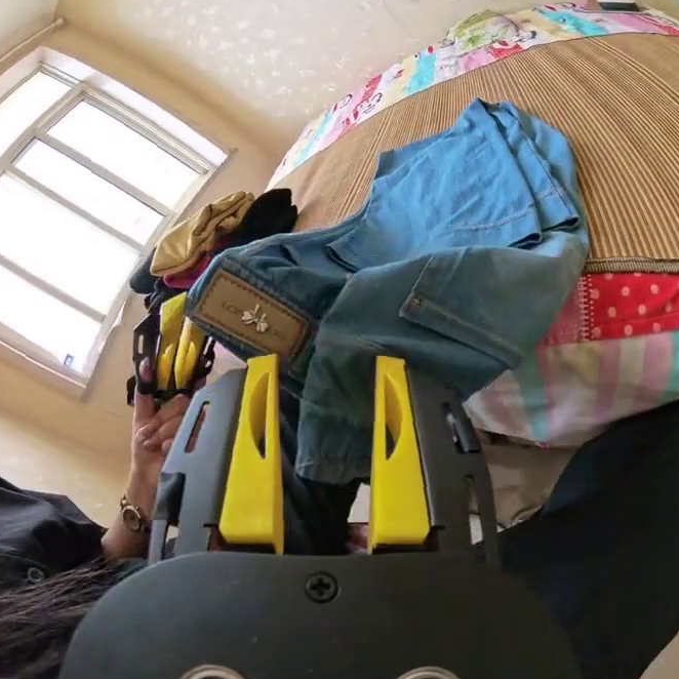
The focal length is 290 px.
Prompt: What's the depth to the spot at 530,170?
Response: 0.9 ft.

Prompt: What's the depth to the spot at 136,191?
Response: 5.1 ft.

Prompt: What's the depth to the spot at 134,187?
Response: 5.1 ft.

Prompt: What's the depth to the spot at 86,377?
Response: 4.2 ft.

